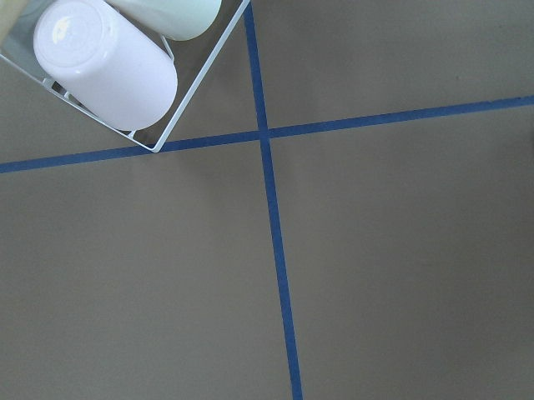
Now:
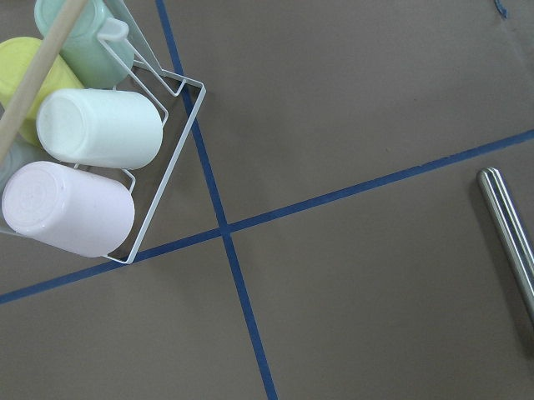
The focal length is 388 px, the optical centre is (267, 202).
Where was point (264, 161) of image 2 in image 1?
[319, 65]
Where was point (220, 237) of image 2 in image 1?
[258, 141]
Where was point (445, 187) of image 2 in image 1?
[511, 130]
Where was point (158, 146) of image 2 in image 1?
[212, 18]
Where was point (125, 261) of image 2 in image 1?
[151, 148]
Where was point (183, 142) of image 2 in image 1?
[233, 27]
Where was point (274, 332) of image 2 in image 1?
[299, 249]
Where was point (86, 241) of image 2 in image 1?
[123, 105]
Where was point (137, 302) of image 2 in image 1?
[158, 194]
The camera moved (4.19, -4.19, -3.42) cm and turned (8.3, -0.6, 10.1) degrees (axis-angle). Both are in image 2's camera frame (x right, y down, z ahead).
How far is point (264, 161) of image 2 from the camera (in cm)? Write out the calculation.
In image 1: (319, 65)
Lens distortion: small
Corrected for the turn = (319, 65) rotated by (-8.3, 0.6, -10.1) degrees = (302, 118)
Parallax in y = 118 - 161 = -43 px
Pixels from centre = 118 - 202 = -84 px
Depth = (focal length · move down - pixels from centre · move ahead) / parallax = (388 · (-4.19) - (-84) · (-3.42)) / (-43) = (-1625.72 - 287.28) / (-43) = -1913 / (-43) = 44.5 cm
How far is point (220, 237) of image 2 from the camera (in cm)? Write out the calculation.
In image 1: (258, 141)
Lens distortion: small
Corrected for the turn = (258, 141) rotated by (-8.3, 0.6, -10.1) degrees = (257, 200)
Parallax in x = 257 - 220 = 37 px
Pixels from centre = 257 - 267 = -10 px
Depth = (focal length · move right - pixels from centre · move ahead) / parallax = (388 · 4.19 - (-10) · (-3.42)) / 37 = (1625.72 - 34.2) / 37 = 1591.52 / 37 = 43.0 cm
